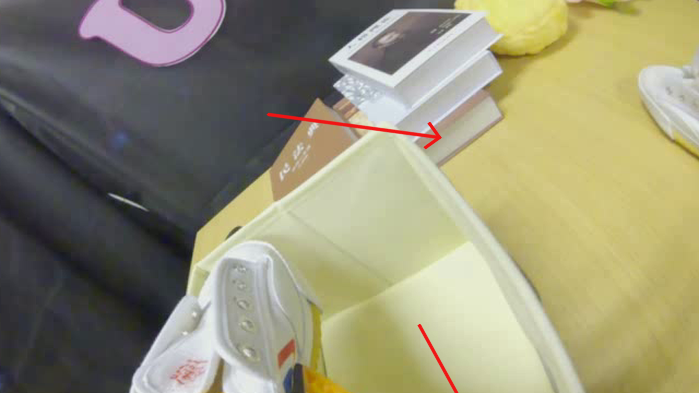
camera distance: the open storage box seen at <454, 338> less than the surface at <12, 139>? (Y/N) Y
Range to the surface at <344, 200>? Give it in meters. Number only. 0.242
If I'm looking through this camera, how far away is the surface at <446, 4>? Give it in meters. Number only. 0.728
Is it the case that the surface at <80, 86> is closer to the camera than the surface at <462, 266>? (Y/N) N
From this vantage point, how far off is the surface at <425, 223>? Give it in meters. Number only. 0.270
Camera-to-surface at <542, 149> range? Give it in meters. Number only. 0.339
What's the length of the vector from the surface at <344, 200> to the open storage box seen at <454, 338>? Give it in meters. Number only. 0.147
